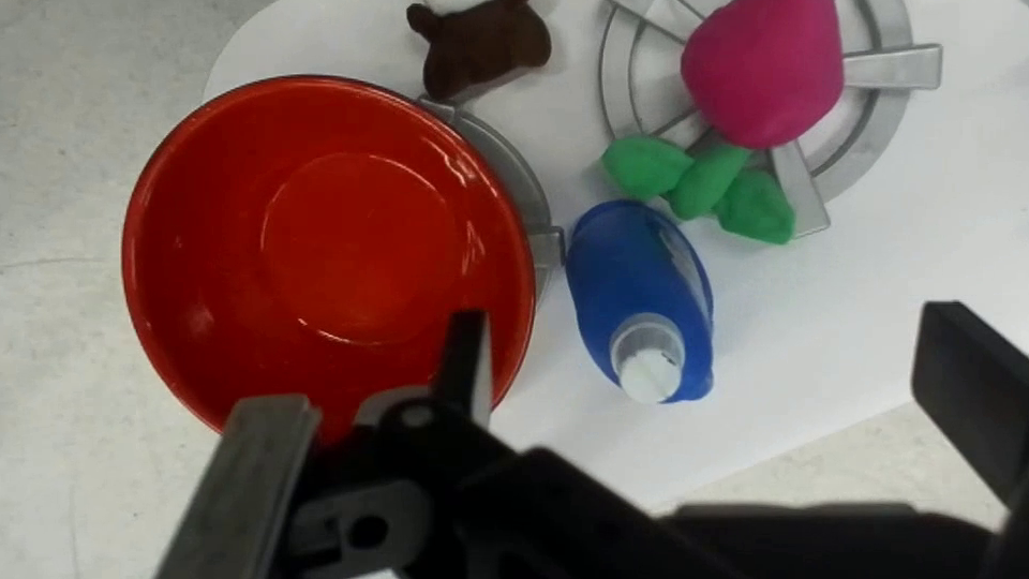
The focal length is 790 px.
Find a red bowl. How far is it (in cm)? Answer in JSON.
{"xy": [329, 241], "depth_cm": 35.5}
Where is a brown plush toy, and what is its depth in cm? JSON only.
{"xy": [479, 27], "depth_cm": 32.0}
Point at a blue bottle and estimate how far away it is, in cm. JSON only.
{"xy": [635, 278], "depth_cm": 28.7}
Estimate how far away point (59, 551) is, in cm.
102.7
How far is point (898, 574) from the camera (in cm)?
8.6
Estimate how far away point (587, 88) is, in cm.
35.4
